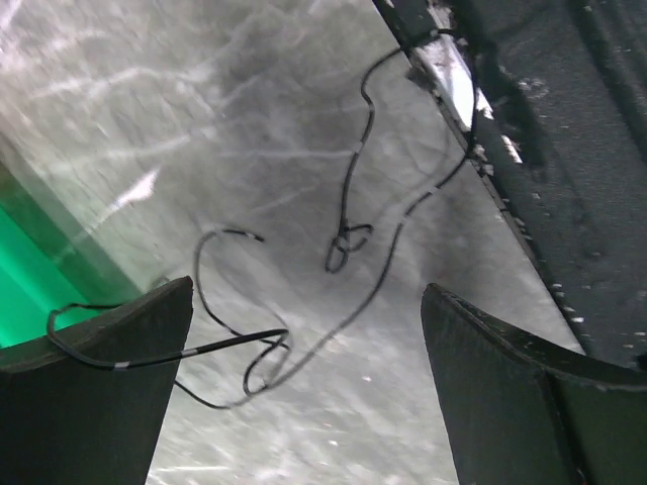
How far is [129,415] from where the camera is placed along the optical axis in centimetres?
10.2

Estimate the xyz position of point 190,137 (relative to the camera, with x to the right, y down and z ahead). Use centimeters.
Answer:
(-5.1, -4.1, 15.3)

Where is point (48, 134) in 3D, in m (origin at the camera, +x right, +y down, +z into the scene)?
(-0.117, -0.047, 0.167)

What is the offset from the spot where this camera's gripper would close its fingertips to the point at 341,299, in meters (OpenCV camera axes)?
(0.014, 0.005, 0.013)

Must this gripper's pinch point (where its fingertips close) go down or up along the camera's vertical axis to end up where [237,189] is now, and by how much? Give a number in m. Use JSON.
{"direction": "up", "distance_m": 0.040}

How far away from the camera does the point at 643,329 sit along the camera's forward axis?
0.447ft

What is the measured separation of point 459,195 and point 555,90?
4.2cm

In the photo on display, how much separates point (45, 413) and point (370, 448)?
15.2 centimetres

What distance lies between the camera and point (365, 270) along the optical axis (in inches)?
6.11

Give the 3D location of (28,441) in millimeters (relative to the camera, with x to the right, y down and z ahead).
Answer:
(-51, 34, 68)

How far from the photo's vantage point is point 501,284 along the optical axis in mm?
144

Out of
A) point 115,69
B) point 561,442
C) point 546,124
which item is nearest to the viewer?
point 561,442

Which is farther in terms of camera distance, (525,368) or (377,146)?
(377,146)

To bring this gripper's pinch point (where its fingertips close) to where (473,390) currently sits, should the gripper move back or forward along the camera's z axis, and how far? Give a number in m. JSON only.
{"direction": "back", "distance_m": 0.050}

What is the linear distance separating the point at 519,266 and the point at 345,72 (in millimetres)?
91

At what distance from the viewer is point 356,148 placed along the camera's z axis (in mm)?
139

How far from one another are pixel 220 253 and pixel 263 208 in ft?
0.095

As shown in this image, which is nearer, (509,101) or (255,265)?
(509,101)

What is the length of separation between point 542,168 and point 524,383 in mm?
80

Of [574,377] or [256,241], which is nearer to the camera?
[574,377]

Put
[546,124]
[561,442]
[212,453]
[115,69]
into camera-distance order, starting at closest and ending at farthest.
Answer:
[561,442], [546,124], [115,69], [212,453]

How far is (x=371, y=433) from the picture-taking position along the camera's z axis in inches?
7.25

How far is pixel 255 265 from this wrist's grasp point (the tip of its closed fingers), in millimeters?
29

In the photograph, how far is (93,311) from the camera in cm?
17.6

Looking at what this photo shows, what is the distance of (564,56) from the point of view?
0.114 m

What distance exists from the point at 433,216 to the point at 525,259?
1.40 inches

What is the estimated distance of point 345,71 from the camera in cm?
13.1
